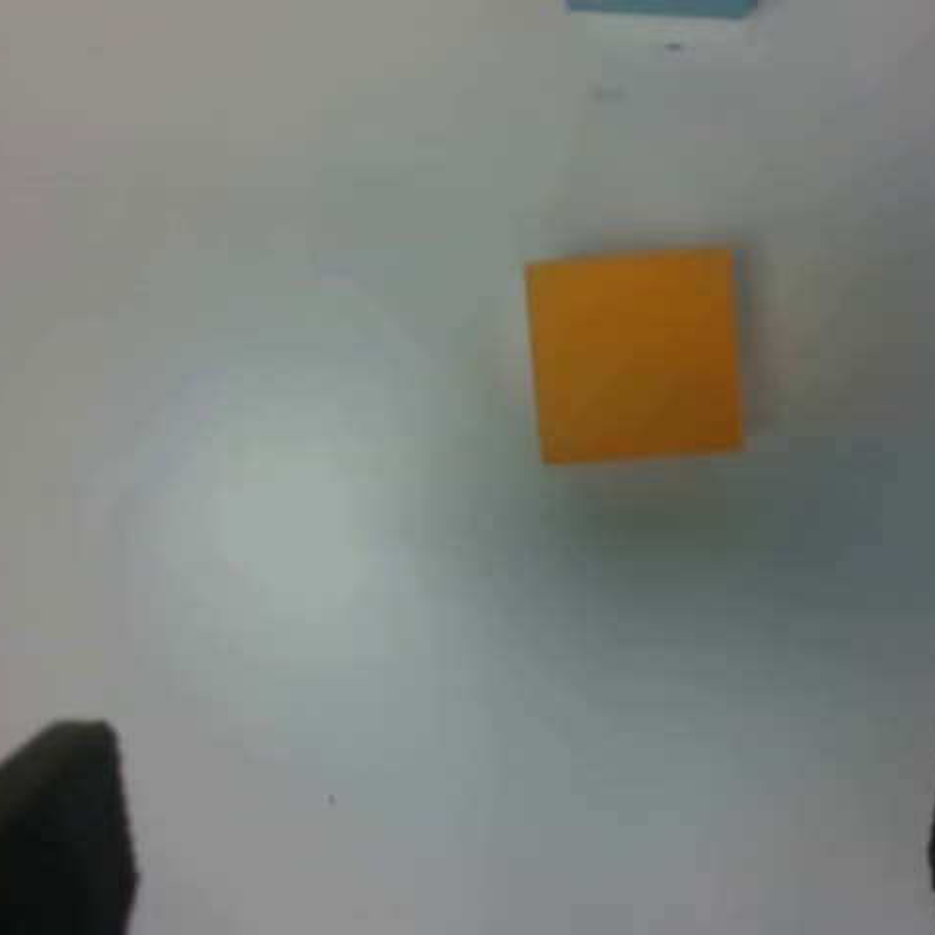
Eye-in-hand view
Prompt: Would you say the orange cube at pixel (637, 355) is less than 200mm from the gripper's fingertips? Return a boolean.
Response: True

